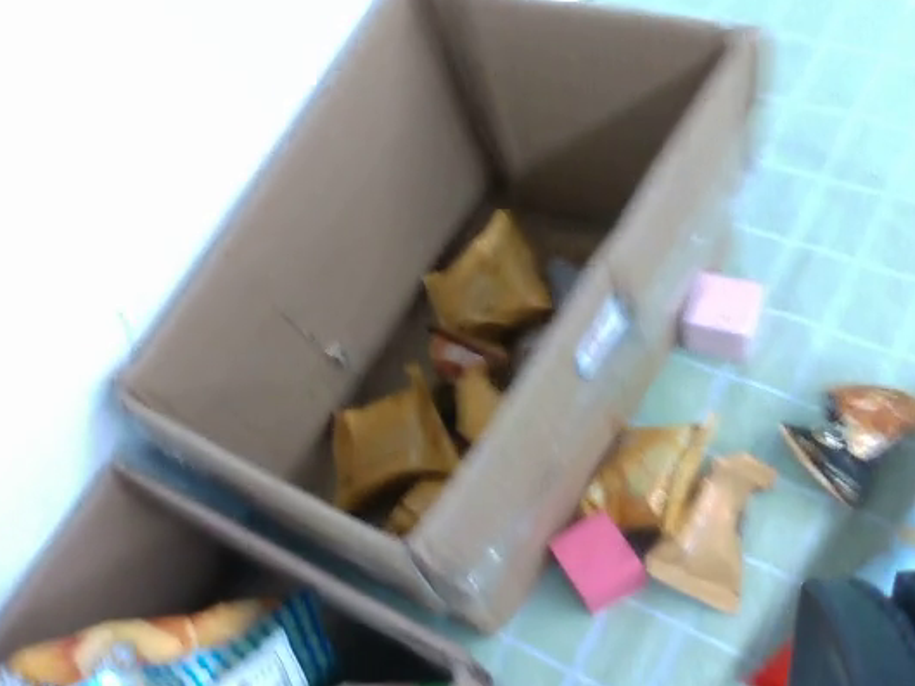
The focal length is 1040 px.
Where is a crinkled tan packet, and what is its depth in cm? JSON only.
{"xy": [697, 560], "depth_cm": 59.8}
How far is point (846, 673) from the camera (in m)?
0.090
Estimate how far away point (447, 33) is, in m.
0.573
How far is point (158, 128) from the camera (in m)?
0.444
